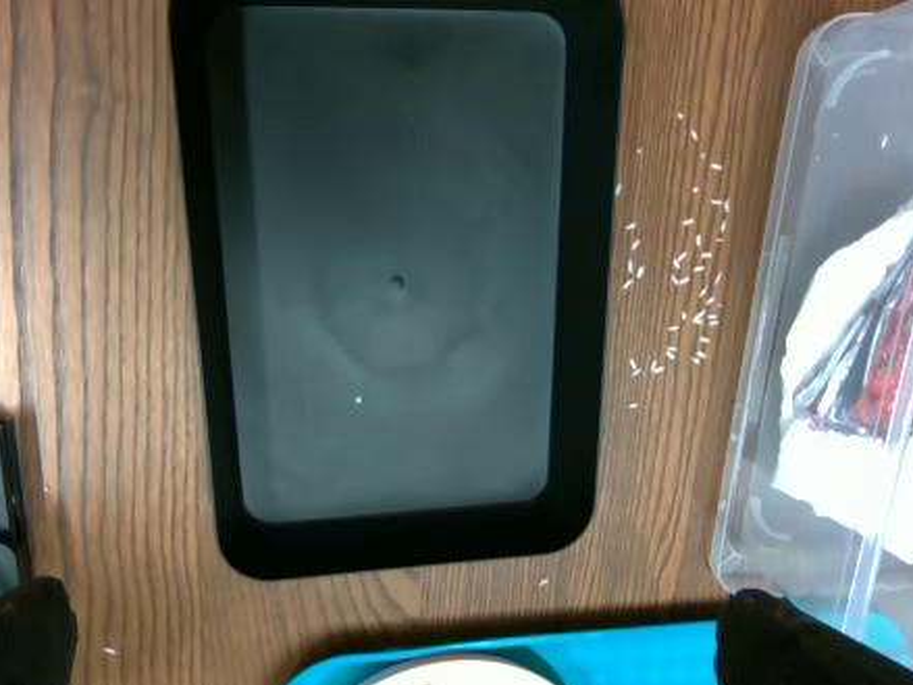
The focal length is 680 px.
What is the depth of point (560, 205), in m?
0.338
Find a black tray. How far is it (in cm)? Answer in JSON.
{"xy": [400, 125], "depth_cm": 31.6}
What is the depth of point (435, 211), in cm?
32.9
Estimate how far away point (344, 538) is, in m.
0.363
